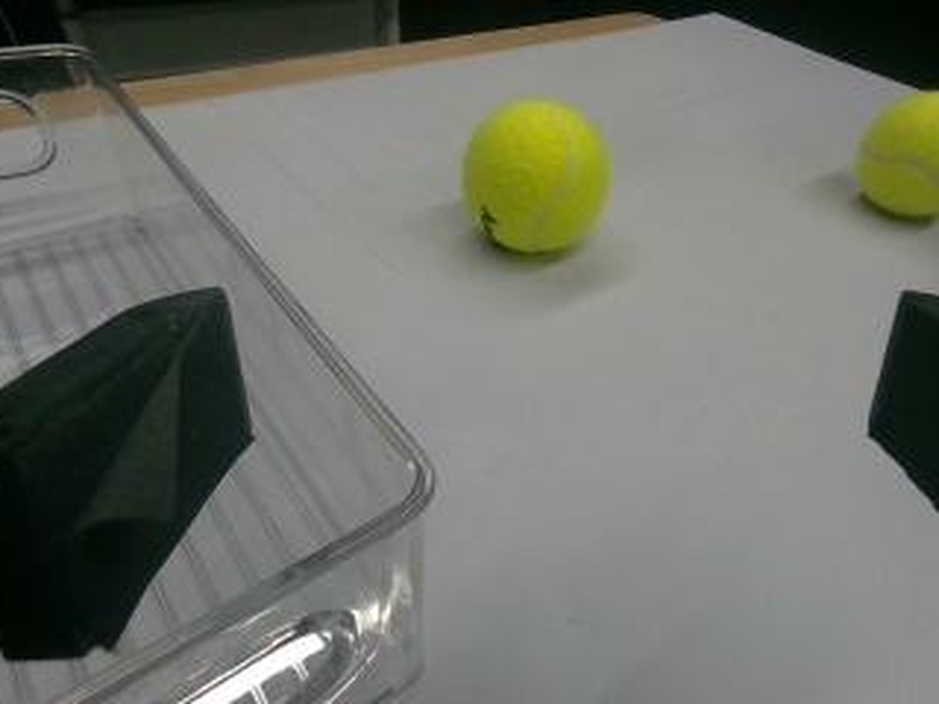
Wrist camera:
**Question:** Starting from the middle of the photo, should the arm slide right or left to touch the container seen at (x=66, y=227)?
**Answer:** Left

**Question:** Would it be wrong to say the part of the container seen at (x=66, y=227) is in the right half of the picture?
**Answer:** Yes

